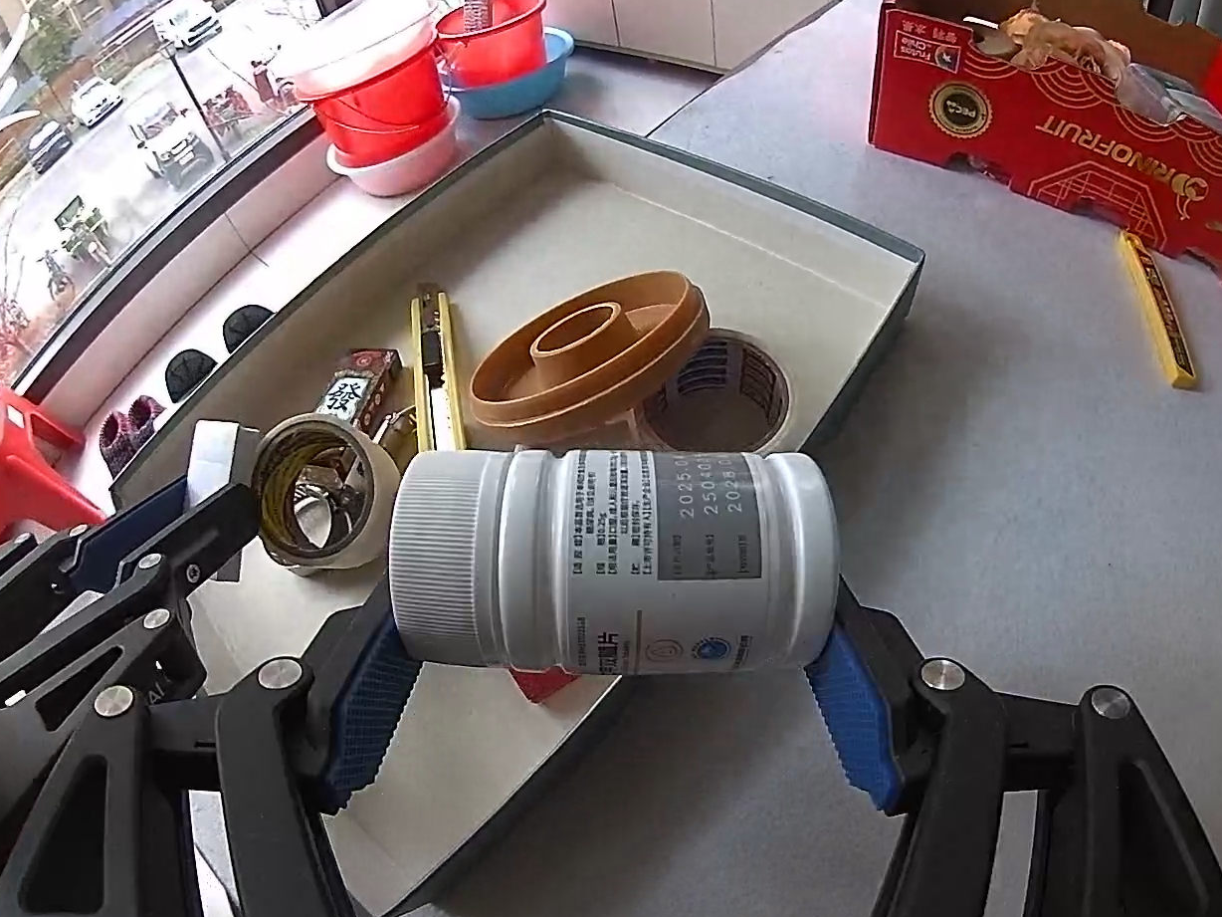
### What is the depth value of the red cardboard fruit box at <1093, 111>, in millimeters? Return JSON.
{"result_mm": 206}

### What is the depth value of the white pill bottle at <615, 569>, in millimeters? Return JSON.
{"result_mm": 88}

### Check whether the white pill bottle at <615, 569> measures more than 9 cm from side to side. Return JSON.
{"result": false}

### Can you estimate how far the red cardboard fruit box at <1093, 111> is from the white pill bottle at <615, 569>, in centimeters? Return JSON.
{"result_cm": 30.8}

